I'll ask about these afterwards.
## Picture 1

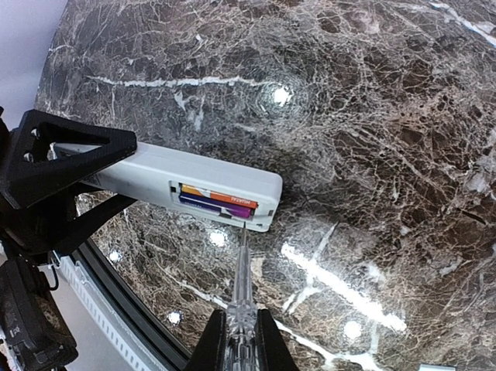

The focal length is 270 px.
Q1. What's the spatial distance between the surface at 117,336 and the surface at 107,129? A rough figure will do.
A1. Around 28 cm.

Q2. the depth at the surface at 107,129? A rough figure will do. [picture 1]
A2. Around 14 cm.

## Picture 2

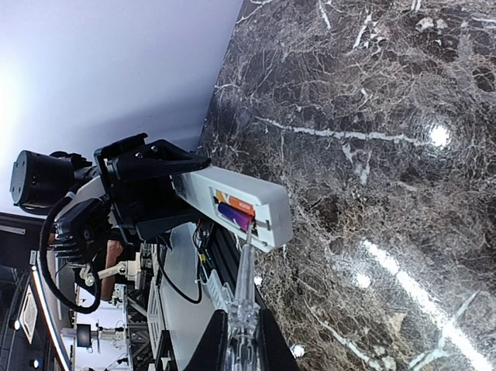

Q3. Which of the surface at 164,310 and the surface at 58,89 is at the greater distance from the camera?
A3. The surface at 164,310.

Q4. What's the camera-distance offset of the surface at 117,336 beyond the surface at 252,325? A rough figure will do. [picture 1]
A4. Around 20 cm.

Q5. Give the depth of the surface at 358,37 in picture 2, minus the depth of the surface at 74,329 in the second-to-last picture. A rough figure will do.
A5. -16 cm.

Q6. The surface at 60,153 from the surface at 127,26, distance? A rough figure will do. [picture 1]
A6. Around 20 cm.

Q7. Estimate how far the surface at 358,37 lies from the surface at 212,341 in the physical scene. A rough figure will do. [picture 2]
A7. Around 26 cm.

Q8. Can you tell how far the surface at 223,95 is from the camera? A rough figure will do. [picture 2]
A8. Around 53 cm.

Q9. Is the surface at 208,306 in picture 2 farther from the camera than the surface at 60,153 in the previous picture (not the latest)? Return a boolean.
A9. True

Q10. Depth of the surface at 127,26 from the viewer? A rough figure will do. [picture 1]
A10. Around 25 cm.

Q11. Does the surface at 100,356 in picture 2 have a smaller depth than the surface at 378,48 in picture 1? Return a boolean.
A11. False

